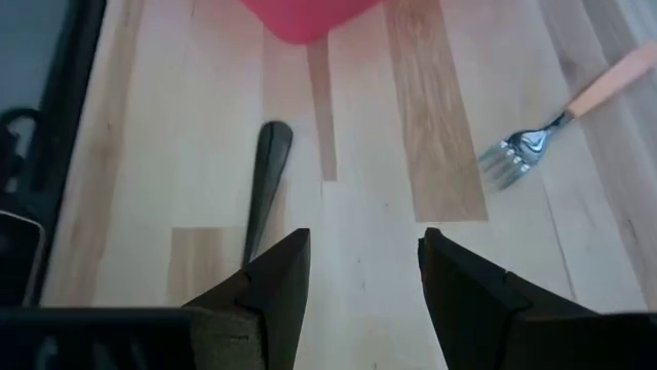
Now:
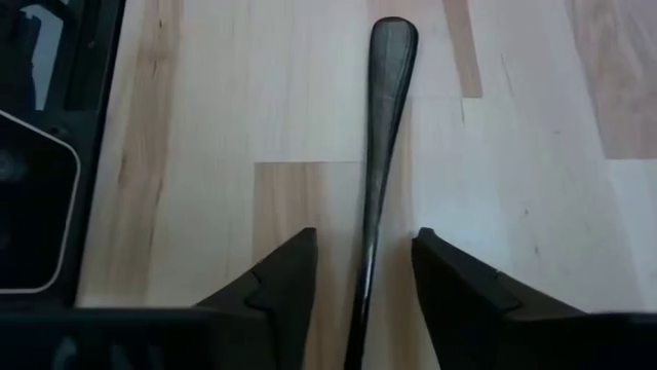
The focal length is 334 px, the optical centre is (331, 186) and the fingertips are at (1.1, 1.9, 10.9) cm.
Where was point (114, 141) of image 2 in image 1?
[69, 214]
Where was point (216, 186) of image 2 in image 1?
[145, 244]
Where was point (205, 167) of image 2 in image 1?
[138, 231]
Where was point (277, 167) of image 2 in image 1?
[188, 231]
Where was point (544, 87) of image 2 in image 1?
[380, 172]
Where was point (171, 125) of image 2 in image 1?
[114, 202]
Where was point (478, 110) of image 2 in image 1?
[333, 190]
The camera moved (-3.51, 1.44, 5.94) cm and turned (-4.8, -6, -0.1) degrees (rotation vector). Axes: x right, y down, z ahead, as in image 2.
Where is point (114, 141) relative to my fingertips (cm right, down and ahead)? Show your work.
In image 1: (69, 214)
Lens distortion: small
Without the rotation = (69, 214) rotated by (4.8, 6, 0.1) degrees = (122, 185)
Parallax in y = 185 - 141 = 44 px
Pixels from centre = 185 - 186 = -1 px
Depth = (focal length · move down - pixels from centre · move ahead) / parallax = (334 · 1.44 - (-1) · 5.94) / 44 = (480.96 - (-5.94)) / 44 = 486.9 / 44 = 11.1 cm
Right of the camera = (x - centre x) · depth / focal length = (114 - 331) · 11.1 / 334 = -7.2 cm
Down from the camera = (y - centre y) · depth / focal length = (141 - 186) · 11.1 / 334 = -1.5 cm
Offset = (right, down, depth) - fingertips = (-7.2, -1.5, 11.1) - (1.1, 1.9, 10.9) = (-8.3, -3.4, 0.2) cm
Between the fingers? no
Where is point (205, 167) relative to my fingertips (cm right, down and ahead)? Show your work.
In image 1: (138, 231)
Lens distortion: small
Without the rotation = (138, 231) rotated by (4.8, 6, 0.1) degrees = (183, 201)
Parallax in y = 201 - 167 = 34 px
Pixels from centre = 201 - 186 = 15 px
Depth = (focal length · move down - pixels from centre · move ahead) / parallax = (334 · 1.44 - 15 · 5.94) / 34 = (480.96 - 89.1) / 34 = 391.86 / 34 = 11.5 cm
Right of the camera = (x - centre x) · depth / focal length = (205 - 331) · 11.5 / 334 = -4.3 cm
Down from the camera = (y - centre y) · depth / focal length = (167 - 186) · 11.5 / 334 = -0.7 cm
Offset = (right, down, depth) - fingertips = (-4.3, -0.7, 11.5) - (1.1, 1.9, 10.9) = (-5.4, -2.6, 0.6) cm
Between the fingers? no
